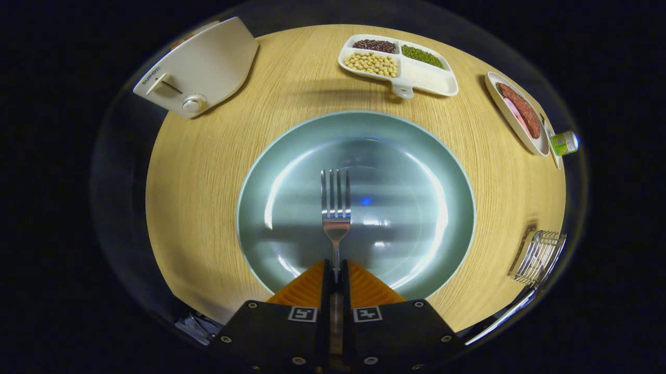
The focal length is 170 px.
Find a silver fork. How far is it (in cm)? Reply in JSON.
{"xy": [336, 214], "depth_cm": 14.9}
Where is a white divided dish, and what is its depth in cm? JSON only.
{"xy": [419, 76], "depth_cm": 14.9}
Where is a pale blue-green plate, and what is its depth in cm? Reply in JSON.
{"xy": [408, 239], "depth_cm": 14.7}
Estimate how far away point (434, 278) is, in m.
0.130
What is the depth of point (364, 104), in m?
0.162
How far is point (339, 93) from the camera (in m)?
0.165
